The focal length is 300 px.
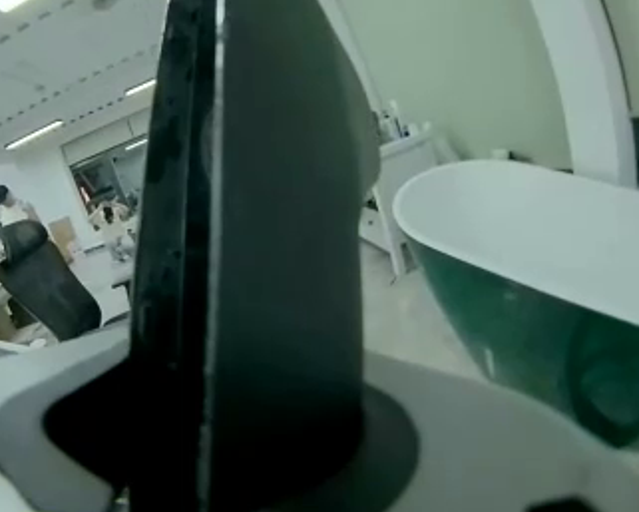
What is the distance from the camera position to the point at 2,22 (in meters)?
0.99

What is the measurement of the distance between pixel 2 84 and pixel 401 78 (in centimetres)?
412.1

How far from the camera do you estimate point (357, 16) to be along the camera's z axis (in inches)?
74.30

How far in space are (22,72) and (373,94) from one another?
12.251 ft

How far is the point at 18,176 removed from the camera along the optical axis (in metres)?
3.33

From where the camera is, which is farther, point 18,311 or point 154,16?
point 154,16

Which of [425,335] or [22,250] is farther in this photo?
[425,335]

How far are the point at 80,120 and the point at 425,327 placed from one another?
5.23 metres

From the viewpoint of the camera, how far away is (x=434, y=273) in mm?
1077

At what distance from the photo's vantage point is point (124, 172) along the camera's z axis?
4.11 meters

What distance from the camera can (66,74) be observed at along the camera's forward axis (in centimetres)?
239.0

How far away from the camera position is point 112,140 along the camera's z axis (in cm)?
381.1

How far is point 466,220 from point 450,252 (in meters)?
0.46

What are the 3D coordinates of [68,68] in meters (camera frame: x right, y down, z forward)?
(-2.954, -2.210, 2.289)

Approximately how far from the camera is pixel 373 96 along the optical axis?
89.48 inches

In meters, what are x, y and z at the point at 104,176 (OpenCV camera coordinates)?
(-3.529, -1.207, 4.009)

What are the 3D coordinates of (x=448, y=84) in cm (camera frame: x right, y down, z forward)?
(80.8, -91.7, 160.6)

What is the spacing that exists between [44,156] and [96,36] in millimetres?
2787

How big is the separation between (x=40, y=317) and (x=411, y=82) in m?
2.43

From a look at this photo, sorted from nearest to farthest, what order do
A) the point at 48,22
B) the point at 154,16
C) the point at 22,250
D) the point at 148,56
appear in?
the point at 22,250
the point at 48,22
the point at 154,16
the point at 148,56

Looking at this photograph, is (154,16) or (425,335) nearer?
(425,335)

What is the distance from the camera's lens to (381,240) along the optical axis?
6.542 feet

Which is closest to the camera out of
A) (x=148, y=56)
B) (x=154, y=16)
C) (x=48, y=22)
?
(x=48, y=22)
